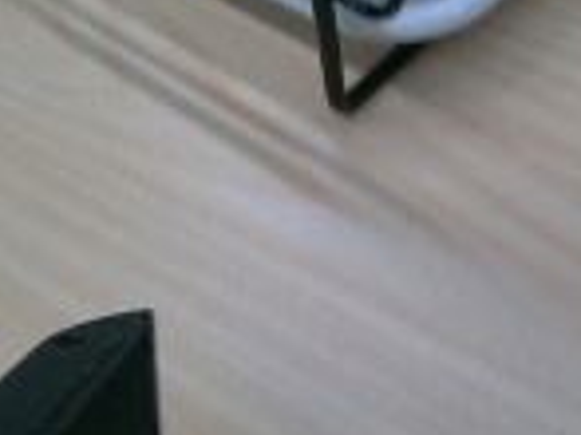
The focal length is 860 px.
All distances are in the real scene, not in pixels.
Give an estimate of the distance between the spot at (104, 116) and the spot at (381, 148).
6.4 cm

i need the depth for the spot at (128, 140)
19.8 cm

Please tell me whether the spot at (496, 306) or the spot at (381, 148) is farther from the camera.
The spot at (381, 148)

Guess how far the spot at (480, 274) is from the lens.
16.5 cm

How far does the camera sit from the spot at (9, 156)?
20.0 cm

